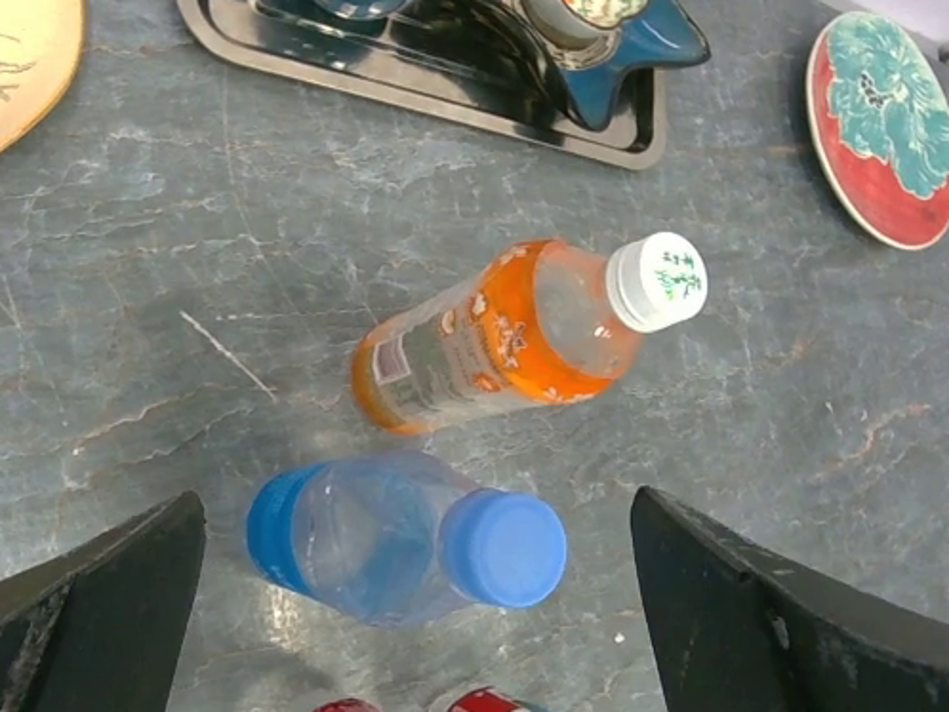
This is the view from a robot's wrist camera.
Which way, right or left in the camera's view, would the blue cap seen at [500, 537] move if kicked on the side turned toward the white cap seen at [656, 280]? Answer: left
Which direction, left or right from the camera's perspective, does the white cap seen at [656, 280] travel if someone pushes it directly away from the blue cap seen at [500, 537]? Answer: right
